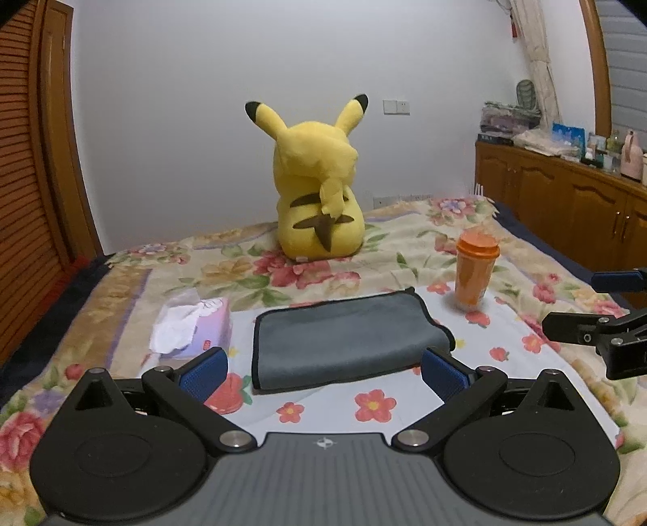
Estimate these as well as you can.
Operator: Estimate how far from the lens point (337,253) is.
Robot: About 75.2 cm
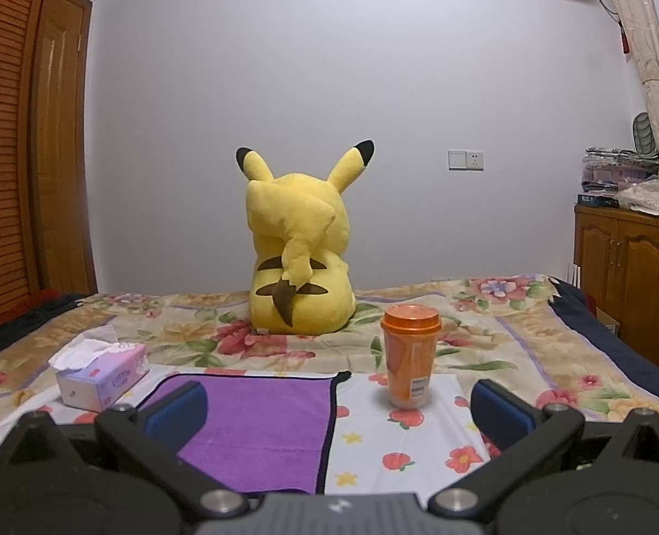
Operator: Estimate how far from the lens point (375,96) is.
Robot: About 170.7 cm
